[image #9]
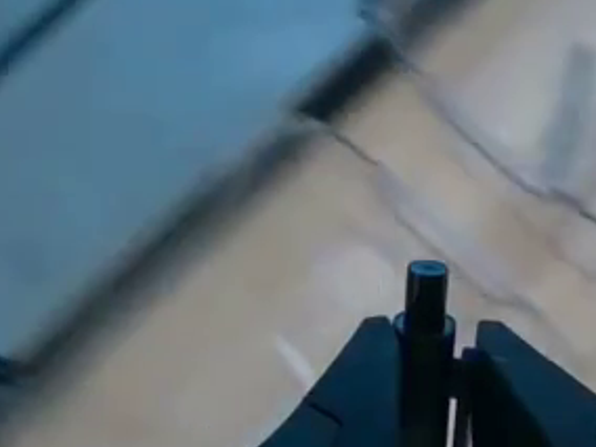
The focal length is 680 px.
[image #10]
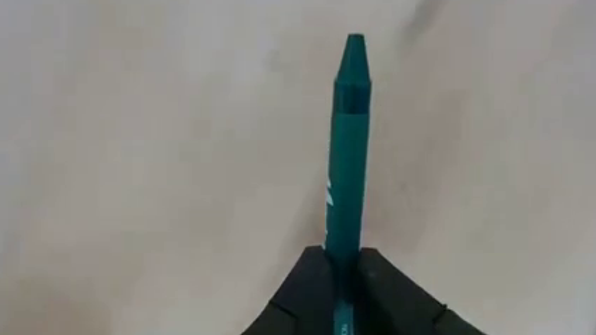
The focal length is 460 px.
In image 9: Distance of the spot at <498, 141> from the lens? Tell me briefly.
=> 0.37 m.
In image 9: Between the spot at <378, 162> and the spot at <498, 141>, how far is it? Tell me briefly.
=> Close to 0.07 m.
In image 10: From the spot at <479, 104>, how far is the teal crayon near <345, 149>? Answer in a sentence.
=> My estimate is 0.09 m.
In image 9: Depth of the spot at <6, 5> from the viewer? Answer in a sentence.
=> I'd estimate 1.76 m.
